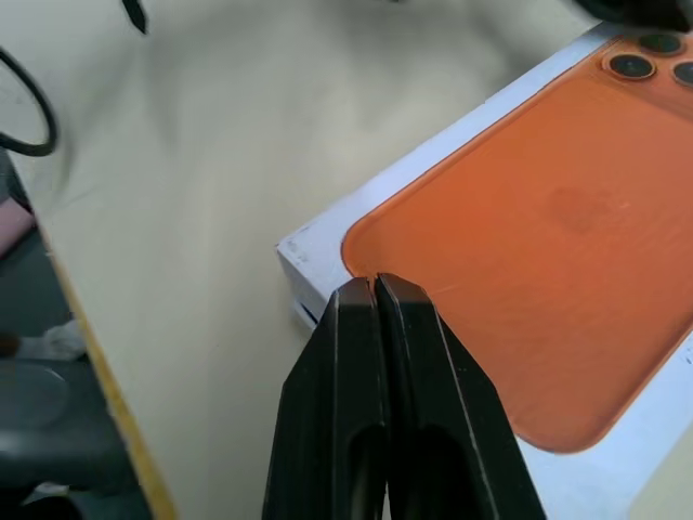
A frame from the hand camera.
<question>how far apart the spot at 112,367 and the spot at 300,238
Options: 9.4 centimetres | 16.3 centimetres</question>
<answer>9.4 centimetres</answer>
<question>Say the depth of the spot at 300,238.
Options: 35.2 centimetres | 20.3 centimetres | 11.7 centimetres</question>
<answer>11.7 centimetres</answer>
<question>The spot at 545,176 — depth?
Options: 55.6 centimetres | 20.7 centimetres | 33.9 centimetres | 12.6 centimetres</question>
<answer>12.6 centimetres</answer>
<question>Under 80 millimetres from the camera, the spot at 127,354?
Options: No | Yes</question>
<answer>No</answer>
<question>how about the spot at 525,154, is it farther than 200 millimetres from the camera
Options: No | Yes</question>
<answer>No</answer>
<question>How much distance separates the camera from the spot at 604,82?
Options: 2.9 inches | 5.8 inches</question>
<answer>5.8 inches</answer>
